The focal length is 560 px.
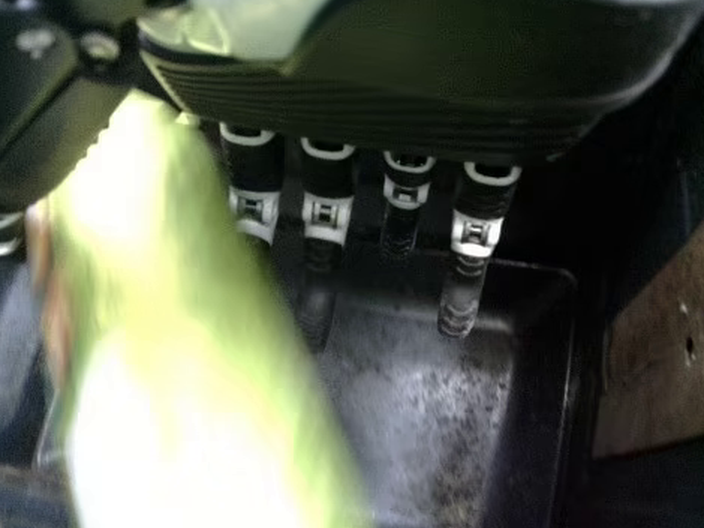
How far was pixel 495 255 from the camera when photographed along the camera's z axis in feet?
0.986

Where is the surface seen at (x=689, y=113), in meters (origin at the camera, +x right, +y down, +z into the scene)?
(0.099, -0.045, 0.144)

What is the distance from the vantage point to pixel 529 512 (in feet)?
0.844

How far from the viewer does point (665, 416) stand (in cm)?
13.6

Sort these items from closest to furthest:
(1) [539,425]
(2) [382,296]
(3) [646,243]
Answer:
(3) [646,243] < (1) [539,425] < (2) [382,296]

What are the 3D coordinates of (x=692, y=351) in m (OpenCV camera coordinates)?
(0.087, 0.022, 0.126)

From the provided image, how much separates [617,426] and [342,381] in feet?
0.571

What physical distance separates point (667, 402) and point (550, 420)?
141 millimetres

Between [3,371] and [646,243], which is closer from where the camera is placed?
[646,243]

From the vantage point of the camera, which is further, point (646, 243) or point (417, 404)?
point (417, 404)

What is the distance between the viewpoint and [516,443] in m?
0.280

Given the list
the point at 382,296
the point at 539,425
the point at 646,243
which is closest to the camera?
the point at 646,243

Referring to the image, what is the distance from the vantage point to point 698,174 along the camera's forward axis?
135 millimetres

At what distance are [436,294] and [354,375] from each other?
2.64 inches

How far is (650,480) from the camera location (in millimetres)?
137

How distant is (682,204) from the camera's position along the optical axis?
14.5cm

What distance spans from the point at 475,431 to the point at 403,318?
0.077 meters

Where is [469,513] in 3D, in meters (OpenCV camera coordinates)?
(0.062, 0.133, 0.275)

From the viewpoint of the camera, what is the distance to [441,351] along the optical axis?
31.3 centimetres

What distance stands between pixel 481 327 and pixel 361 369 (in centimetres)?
7.3

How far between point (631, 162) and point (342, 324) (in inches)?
7.60

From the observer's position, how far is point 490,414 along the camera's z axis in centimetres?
29.4
